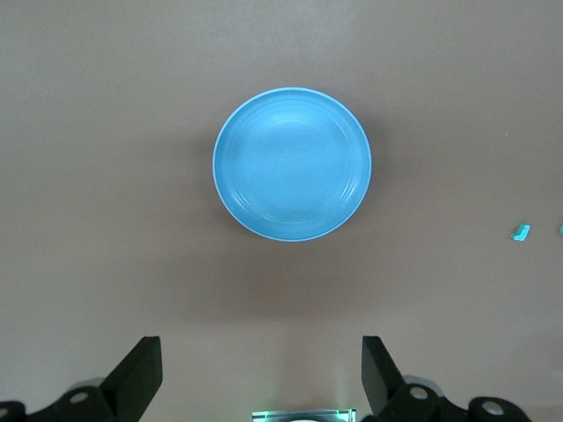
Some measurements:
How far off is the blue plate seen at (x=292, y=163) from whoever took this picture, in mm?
About 440 mm.
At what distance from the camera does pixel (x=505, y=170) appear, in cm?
About 45.1 cm.
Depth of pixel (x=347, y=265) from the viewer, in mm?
About 502 mm.
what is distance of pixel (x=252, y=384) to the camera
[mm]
About 593 mm.
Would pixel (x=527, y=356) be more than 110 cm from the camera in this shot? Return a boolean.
False
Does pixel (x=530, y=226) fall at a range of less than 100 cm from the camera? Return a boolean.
True
